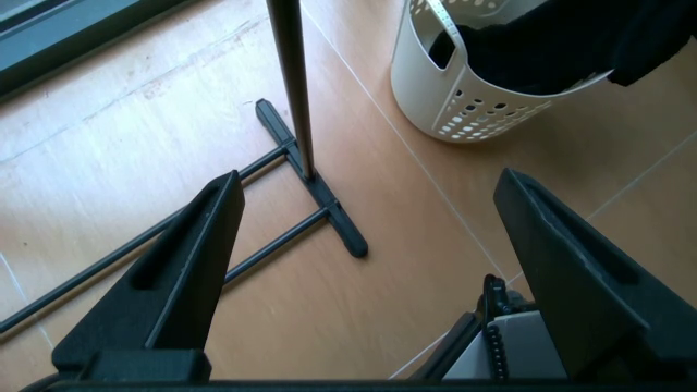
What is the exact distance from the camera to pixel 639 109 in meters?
0.832

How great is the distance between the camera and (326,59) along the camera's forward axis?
2.668 feet

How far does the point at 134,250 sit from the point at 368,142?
21.02 inches

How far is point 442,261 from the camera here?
74.9 centimetres

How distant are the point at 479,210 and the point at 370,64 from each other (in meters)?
0.410

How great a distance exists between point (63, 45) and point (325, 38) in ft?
1.793

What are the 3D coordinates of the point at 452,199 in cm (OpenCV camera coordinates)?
(23.6, 1.2, 77.4)

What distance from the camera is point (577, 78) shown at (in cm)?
55.2

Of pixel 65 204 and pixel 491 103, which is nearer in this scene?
pixel 491 103

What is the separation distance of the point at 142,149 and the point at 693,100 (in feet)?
4.160

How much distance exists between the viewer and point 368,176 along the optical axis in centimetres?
77.2

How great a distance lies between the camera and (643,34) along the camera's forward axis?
0.502 metres

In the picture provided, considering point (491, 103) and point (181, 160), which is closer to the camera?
point (491, 103)

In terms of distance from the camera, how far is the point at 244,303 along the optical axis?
712 millimetres

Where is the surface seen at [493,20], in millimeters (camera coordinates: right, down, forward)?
(336, -390, 793)

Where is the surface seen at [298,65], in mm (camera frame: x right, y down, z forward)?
(-38, -107, 298)

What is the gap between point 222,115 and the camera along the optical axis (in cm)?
77.4

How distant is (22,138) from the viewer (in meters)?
0.740

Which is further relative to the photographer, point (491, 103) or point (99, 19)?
point (99, 19)

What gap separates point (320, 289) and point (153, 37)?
2.189 ft

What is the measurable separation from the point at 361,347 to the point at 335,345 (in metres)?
0.050
